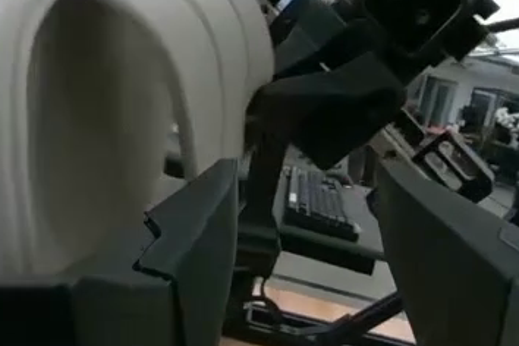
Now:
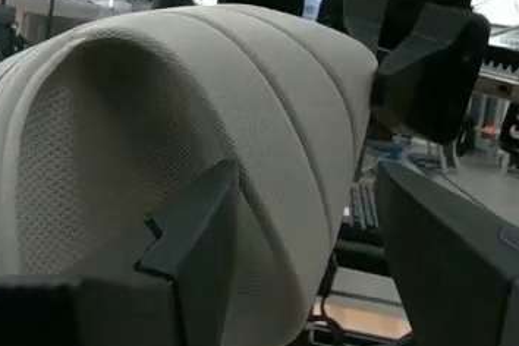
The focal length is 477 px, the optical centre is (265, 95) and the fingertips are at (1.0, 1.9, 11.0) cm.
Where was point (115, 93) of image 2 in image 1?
[89, 55]
